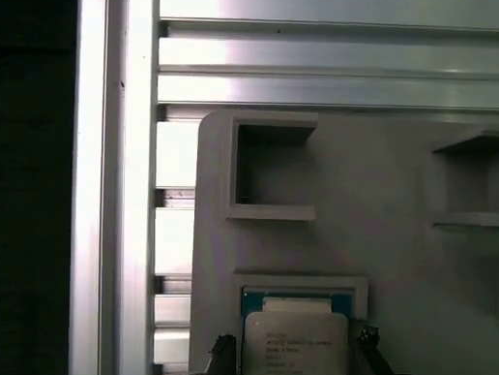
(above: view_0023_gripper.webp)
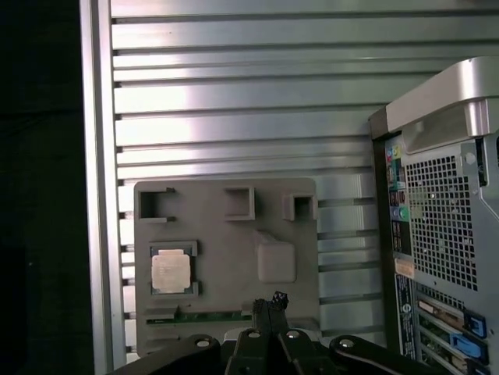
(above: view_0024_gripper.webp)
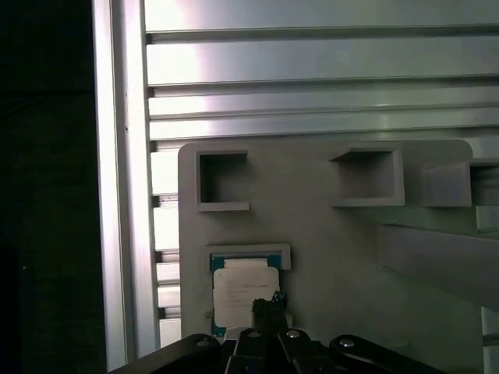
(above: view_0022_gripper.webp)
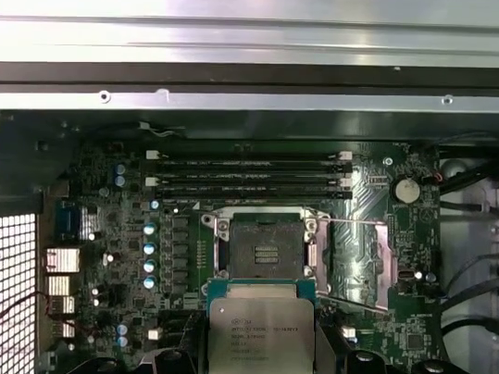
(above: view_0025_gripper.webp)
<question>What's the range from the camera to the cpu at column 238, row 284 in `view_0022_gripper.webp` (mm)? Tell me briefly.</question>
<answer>It's 201 mm away.</answer>
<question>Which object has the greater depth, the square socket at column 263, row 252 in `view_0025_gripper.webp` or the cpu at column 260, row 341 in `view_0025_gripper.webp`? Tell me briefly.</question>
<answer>I think the square socket.</answer>
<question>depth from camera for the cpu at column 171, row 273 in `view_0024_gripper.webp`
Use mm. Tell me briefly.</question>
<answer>Looks like 350 mm.</answer>
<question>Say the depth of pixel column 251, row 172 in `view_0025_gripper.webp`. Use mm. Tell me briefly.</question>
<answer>About 293 mm from the camera.</answer>
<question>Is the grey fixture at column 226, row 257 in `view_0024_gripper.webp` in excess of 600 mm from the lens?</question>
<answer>No</answer>
